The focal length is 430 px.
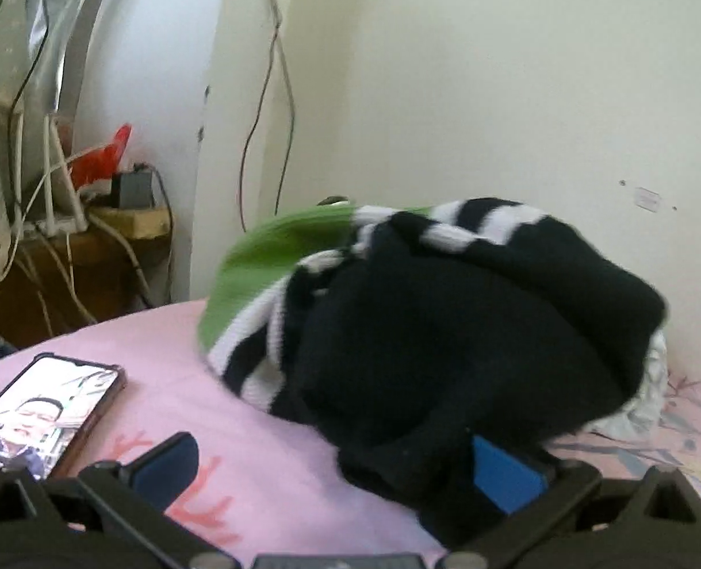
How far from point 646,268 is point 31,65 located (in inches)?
33.32

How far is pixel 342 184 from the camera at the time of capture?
64.4cm

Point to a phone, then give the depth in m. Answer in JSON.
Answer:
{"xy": [21, 436], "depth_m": 0.168}

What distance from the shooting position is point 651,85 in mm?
403

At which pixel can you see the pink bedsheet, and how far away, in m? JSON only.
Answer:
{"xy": [269, 458], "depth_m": 0.215}

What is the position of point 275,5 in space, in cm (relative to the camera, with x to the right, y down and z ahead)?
(-11.9, -47.3, 59.3)

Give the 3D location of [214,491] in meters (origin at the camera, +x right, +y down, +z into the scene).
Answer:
(-0.066, 0.100, 0.182)

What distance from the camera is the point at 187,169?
1.961ft

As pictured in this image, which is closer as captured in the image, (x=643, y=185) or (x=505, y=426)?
(x=505, y=426)

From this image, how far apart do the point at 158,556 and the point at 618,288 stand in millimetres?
245

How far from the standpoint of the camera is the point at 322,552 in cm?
15.7

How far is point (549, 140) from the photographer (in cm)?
49.1

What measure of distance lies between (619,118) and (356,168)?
0.39 m

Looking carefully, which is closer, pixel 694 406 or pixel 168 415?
pixel 168 415

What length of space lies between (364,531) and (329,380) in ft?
0.25

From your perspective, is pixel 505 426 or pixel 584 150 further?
pixel 584 150

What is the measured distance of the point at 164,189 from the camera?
62.3 centimetres

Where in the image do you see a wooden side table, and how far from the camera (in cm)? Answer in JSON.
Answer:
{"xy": [98, 245], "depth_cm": 51.5}

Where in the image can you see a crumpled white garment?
(643,395)

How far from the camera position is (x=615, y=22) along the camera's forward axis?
1.326 ft

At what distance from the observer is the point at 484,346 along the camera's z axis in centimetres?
18.9
